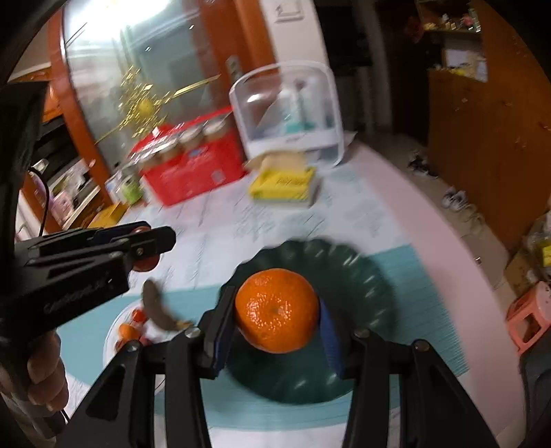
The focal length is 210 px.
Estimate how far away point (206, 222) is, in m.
0.486
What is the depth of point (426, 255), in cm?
28.1
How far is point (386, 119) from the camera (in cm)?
251.3
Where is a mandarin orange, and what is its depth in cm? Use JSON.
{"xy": [277, 310], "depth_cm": 9.6}
